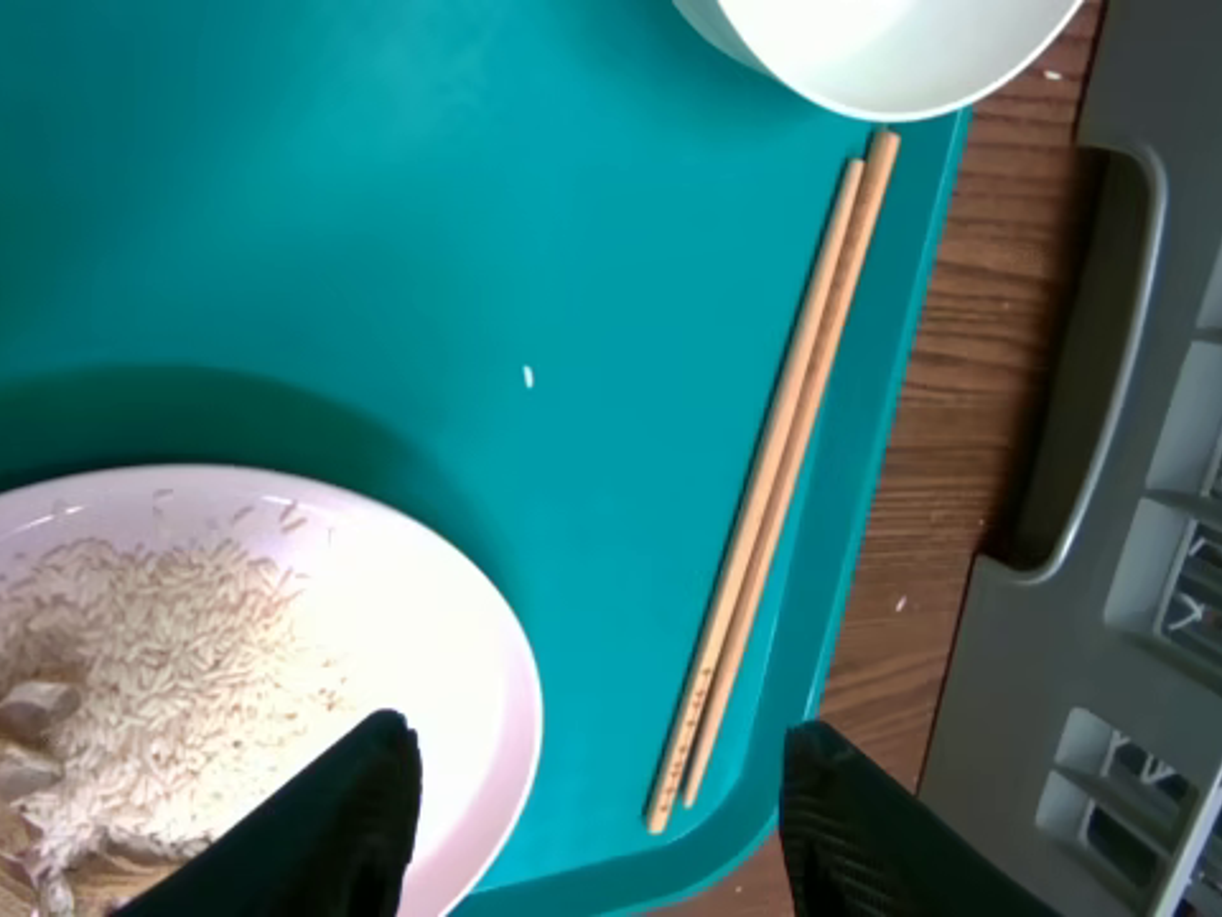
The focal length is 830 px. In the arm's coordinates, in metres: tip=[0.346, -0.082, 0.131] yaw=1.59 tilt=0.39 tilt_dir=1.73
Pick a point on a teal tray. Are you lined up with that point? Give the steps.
Teal tray: at (220, 230)
Spot straight below the gripper: (399, 397)
Error right in the picture ≈ -0.036 m
Error up in the picture ≈ 0.044 m
Picture right, in the arm's axes = (cos(yaw), sin(yaw)) = (cos(1.59), sin(1.59)) = (-0.019, 1.000)
Picture up, in the arm's axes = (-sin(yaw), cos(yaw)) = (-1.000, -0.019)
Move = error right × picture right + error up × picture up = -0.036 × (-0.019, 1.000) + 0.044 × (-1.000, -0.019) = (-0.043, -0.037) m
Target = tip + move = (0.346, -0.082) + (-0.043, -0.037) = (0.303, -0.119) m
Length of the move = √((-0.043)² + (-0.037)²) = 0.057 m
Lined up (within 0.02 m)? 0.057 ≥ 0.02, so no
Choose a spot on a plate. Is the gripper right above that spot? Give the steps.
Plate: at (439, 650)
Spot straight below the gripper: (399, 397)
Error right in the picture ≈ 0.004 m
Error up in the picture ≈ -0.074 m
Picture right, in the arm's axes = (cos(yaw), sin(yaw)) = (cos(1.59), sin(1.59)) = (-0.019, 1.000)
Picture up, in the arm's axes = (-sin(yaw), cos(yaw)) = (-1.000, -0.019)
Move = error right × picture right + error up × picture up = 0.004 × (-0.019, 1.000) + (-0.074) × (-1.000, -0.019) = (0.074, 0.005) m
Target = tip + move = (0.346, -0.082) + (0.074, 0.005) = (0.420, -0.077) m
Length of the move = √(0.074² + 0.005²) = 0.074 m
Lined up (within 0.02 m)? 0.074 ≥ 0.02, so no
